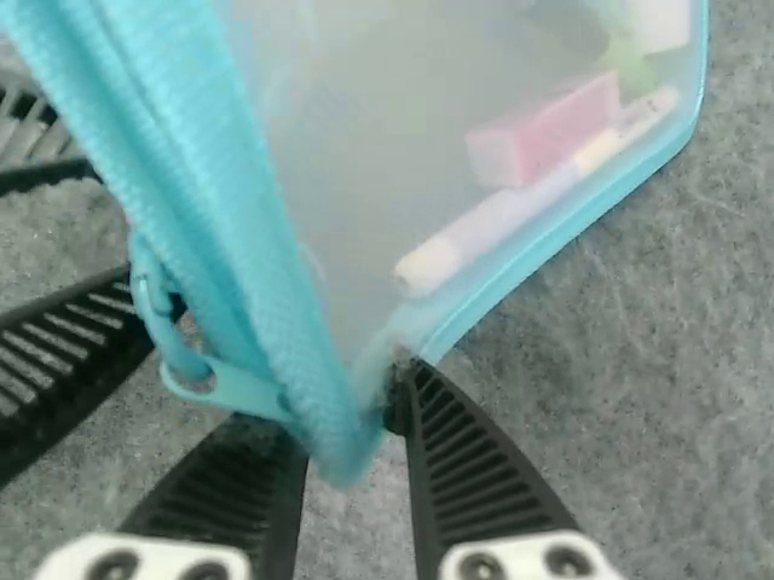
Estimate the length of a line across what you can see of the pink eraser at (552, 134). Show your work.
Real size ~ 5.4 cm
Opposite edges: (473, 168), (619, 106)
Apparent size = sqrt((619 - 473)**2 + (168 - 106)**2) = 159 px
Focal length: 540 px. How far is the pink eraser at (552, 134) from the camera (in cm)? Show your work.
Distance = focal length * real size / apparent size = 540 * 5.4 / 159 = 18.3 cm
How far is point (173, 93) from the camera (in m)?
0.07
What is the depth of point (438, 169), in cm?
16.9
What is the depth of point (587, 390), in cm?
20.6
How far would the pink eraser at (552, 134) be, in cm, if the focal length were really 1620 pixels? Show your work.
Distance = focal length * real size / apparent size = 1620 * 5.4 / 159 = 55.0 cm
